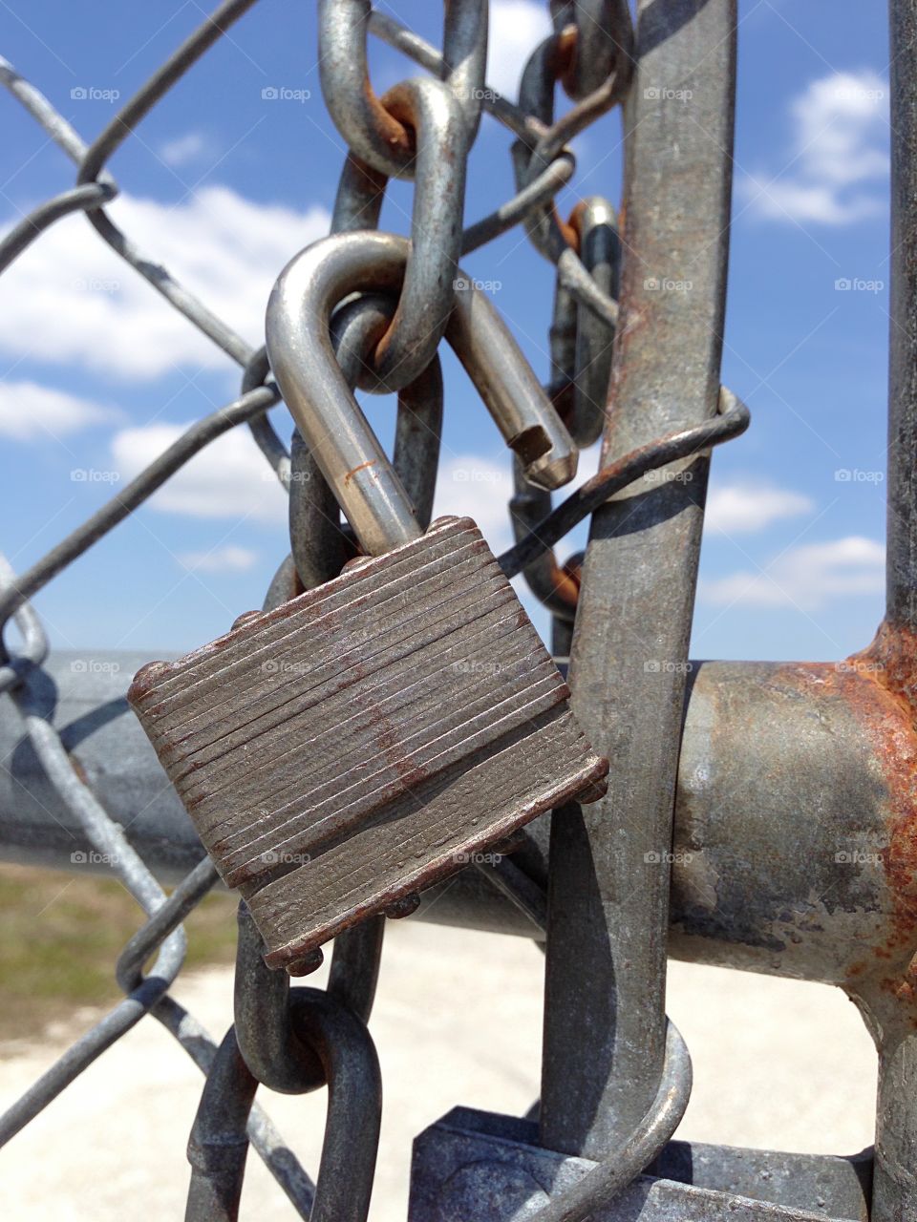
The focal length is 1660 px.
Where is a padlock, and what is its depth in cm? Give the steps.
Position in the image: (367, 667)
Endpoints: (312, 955), (397, 240)
Size in pixels = √((397 − 312)² + (955 − 240)²) = 720 px
Physical size ≈ 7.6 cm
Distance = focal length × physical size / size in pixels = 1660 × 7.6 / 720 = 17.5 cm
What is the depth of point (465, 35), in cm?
21.7
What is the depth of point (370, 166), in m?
0.205
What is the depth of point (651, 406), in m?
0.202
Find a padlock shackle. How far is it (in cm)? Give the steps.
Position in the image: (343, 410)
Endpoints: (274, 287), (560, 485)
Size in pixels = √((560 − 274)² + (485 − 287)²) = 348 px
Physical size ≈ 3.9 cm
Distance = focal length × physical size / size in pixels = 1660 × 3.9 / 348 = 18.6 cm
